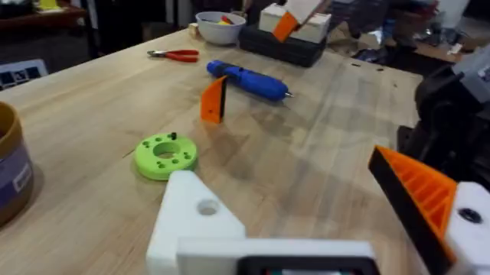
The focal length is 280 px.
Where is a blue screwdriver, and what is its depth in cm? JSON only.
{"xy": [259, 84], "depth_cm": 58.9}
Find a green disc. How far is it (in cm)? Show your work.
Location: (165, 153)
Edge pixels: (135, 158), (196, 154)
Size in pixels = √((196 - 135)² + (158 - 154)²) = 61 px
True size ≈ 8.4 cm
Depth = focal length × true size / size in pixels = 280 × 8.4 / 61 = 38.6 cm
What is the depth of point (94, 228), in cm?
31.1
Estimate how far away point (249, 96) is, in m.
0.61
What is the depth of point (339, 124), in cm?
55.8
